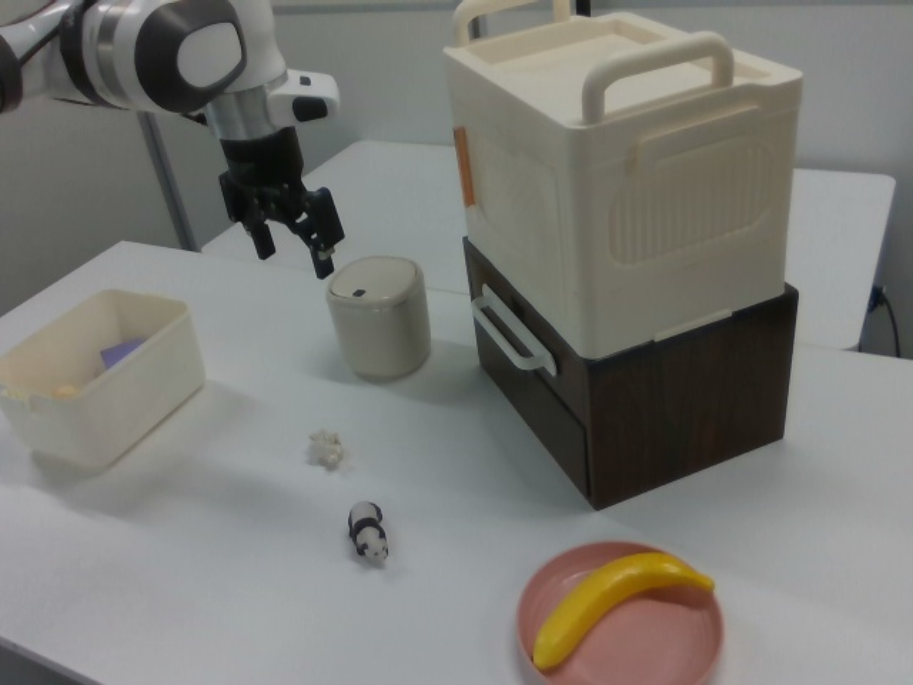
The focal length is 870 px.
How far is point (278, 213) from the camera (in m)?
0.893
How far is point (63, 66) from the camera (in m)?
0.737
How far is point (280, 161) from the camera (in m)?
0.855
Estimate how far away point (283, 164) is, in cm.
85.9
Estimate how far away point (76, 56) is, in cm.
72.4
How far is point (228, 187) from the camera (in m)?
0.932
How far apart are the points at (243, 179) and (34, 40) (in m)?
0.216
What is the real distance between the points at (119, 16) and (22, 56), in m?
0.091
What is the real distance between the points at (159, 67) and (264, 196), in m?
0.220
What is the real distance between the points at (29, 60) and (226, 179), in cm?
24.0
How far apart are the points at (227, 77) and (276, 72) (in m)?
0.075
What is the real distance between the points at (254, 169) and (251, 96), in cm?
7.6
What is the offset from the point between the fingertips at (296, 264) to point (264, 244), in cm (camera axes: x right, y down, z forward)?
-3.8, -2.4, 1.3
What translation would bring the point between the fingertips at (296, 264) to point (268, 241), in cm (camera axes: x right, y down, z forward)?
-3.4, -2.7, 1.7
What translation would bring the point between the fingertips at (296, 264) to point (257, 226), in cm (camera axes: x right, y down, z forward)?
-4.2, -4.3, -0.2
